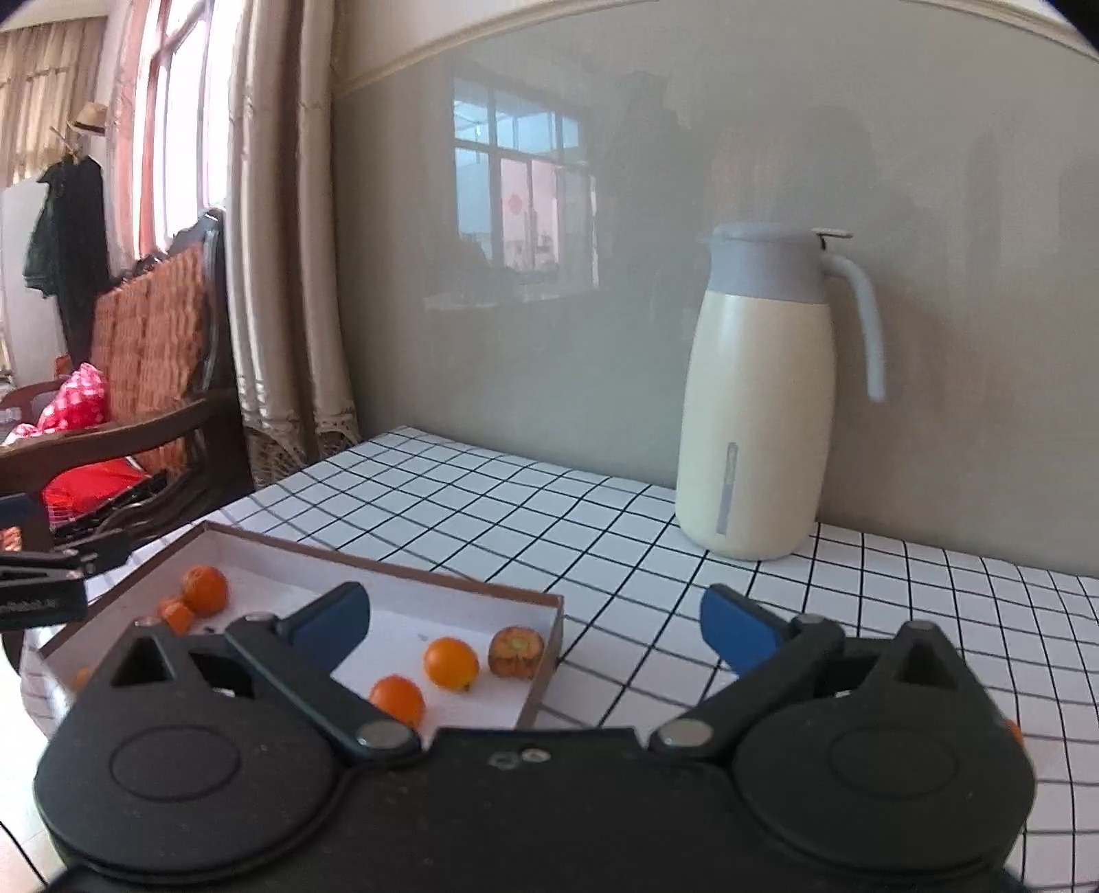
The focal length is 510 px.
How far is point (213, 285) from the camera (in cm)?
71.5
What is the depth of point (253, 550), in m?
0.378
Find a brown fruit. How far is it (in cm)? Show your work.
Pixel: (516, 649)
Edges: (489, 650), (542, 654)
Apparent size = √((542 − 489)² + (654 − 650)²) = 53 px
True size ≈ 3.2 cm
Distance = focal length × true size / apparent size = 510 × 3.2 / 53 = 30.8 cm
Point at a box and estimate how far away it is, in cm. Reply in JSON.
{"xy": [273, 575], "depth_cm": 38.0}
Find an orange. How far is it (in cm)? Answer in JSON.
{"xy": [452, 665], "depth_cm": 27.9}
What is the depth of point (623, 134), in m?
0.438
